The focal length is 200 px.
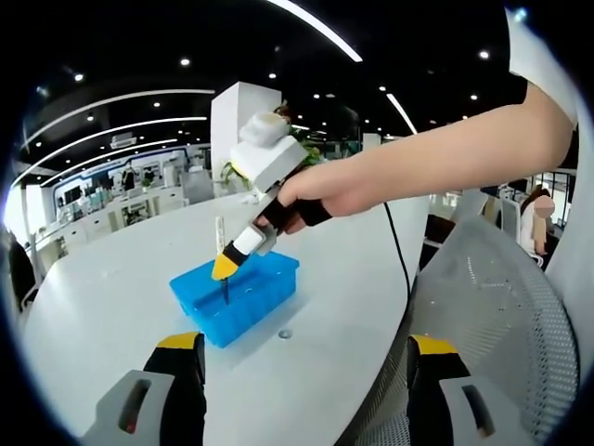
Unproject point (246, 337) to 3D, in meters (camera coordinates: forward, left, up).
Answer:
(0.220, 0.078, -0.122)

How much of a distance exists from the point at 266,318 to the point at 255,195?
2.493 feet

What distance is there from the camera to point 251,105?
2416 millimetres

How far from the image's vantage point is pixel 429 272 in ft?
1.007

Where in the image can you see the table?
(111, 298)

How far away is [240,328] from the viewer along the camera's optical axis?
21.8cm

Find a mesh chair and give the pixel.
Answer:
(492, 306)

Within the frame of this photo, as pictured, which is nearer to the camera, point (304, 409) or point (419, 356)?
point (419, 356)

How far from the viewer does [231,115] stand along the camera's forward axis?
2.397 meters

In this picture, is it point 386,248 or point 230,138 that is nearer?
point 386,248

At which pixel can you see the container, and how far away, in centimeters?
(264, 290), 24.1 centimeters

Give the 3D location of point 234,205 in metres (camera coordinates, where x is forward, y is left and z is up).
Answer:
(0.904, 0.359, 0.175)

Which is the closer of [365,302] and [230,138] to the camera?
[365,302]

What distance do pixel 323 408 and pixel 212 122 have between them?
3.844 meters

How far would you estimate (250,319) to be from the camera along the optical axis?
0.753ft

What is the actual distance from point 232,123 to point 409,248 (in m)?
3.038

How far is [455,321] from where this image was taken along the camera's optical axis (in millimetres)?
166

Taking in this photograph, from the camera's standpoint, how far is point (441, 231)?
3.077ft

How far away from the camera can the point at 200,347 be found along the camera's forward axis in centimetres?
8.3

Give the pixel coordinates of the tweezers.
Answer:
(225, 291)

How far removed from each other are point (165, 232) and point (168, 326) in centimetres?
50.9

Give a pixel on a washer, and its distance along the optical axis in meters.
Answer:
[286, 334], 0.229 meters
